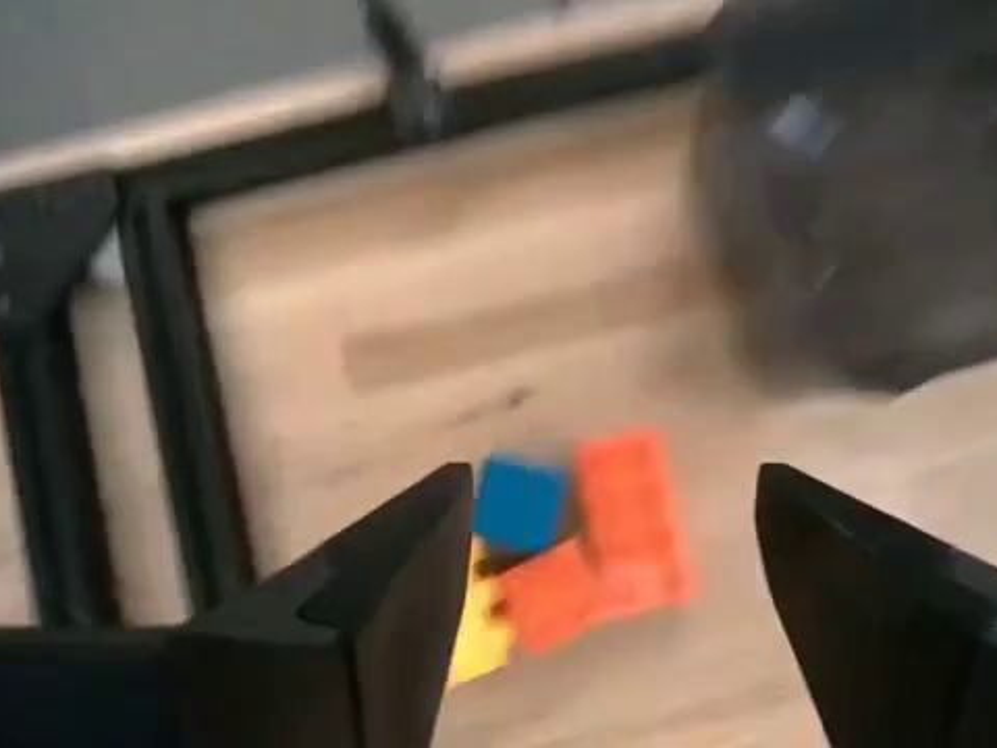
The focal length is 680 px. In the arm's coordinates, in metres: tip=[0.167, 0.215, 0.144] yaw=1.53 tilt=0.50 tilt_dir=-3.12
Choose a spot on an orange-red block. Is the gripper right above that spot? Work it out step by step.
Orange-red block: at (624, 476)
Where the gripper would land: (605, 489)
Offset right in the image ≈ 0.007 m
Offset up in the image ≈ 0.005 m
Image right, in the arm's axes = (cos(yaw), sin(yaw)) = (cos(1.53), sin(1.53)) = (0.041, 0.999)
Image up, in the arm's axes = (-sin(yaw), cos(yaw)) = (-0.999, 0.041)
Move = offset right * image right + offset up * image up = 0.007 * (0.041, 0.999) + 0.005 * (-0.999, 0.041) = (-0.005, 0.007) m
Goal = tip + move = (0.167, 0.215) + (-0.005, 0.007) = (0.162, 0.222) m
Length of the move = sqrt((-0.005)^2 + 0.007^2) = 0.009 m
Lined up (within 0.02 m)? 0.009 < 0.02, so yes
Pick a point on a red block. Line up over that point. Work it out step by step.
Red block: at (549, 584)
Where the gripper would land: (605, 489)
Offset right in the image ≈ -0.020 m
Offset up in the image ≈ -0.032 m
Image right, in the arm's axes = (cos(yaw), sin(yaw)) = (cos(1.53), sin(1.53)) = (0.041, 0.999)
Image up, in the arm's axes = (-sin(yaw), cos(yaw)) = (-0.999, 0.041)
Move = offset right * image right + offset up * image up = -0.020 * (0.041, 0.999) + (-0.032) * (-0.999, 0.041) = (0.031, -0.021) m
Goal = tip + move = (0.167, 0.215) + (0.031, -0.021) = (0.198, 0.194) m
Length of the move = sqrt(0.031^2 + (-0.021)^2) = 0.037 m
Lined up before the move (within 0.02 m)? 0.037 >= 0.02, so no
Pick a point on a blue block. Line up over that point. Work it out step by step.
Blue block: at (522, 491)
Where the gripper would land: (605, 489)
Offset right in the image ≈ -0.029 m
Offset up in the image ≈ 0.000 m
Image right, in the arm's axes = (cos(yaw), sin(yaw)) = (cos(1.53), sin(1.53)) = (0.041, 0.999)
Image up, in the arm's axes = (-sin(yaw), cos(yaw)) = (-0.999, 0.041)
Move = offset right * image right + offset up * image up = -0.029 * (0.041, 0.999) + 0.000 * (-0.999, 0.041) = (-0.001, -0.029) m
Goal = tip + move = (0.167, 0.215) + (-0.001, -0.029) = (0.166, 0.186) m
Length of the move = sqrt((-0.001)^2 + (-0.029)^2) = 0.029 m
Lined up before the move (within 0.02 m)? 0.029 >= 0.02, so no
